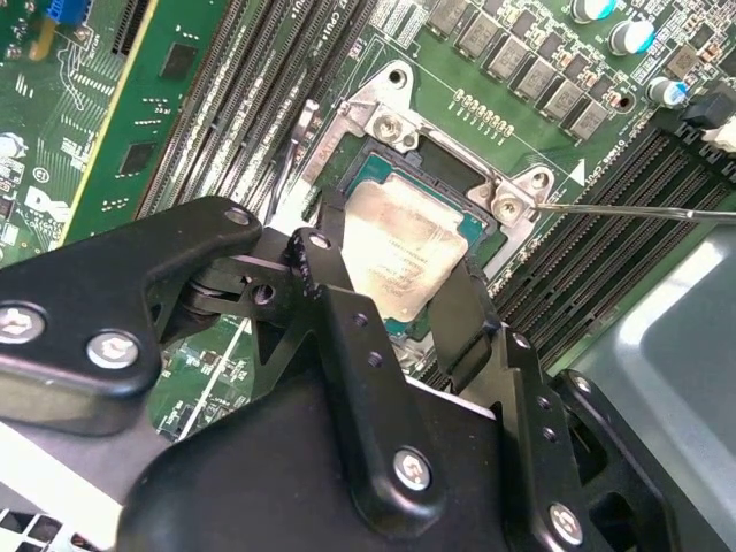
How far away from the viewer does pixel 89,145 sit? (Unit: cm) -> Maybe 14.4 cm.
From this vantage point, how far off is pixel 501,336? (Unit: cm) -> It's 11.9 cm away.
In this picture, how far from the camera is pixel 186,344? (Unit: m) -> That's 0.180 m.
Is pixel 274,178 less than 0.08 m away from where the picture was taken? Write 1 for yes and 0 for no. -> 0
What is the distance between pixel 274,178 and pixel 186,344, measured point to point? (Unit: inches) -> That's roughly 3.1 in.
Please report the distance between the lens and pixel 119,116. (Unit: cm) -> Roughly 11.0 cm from the viewpoint.
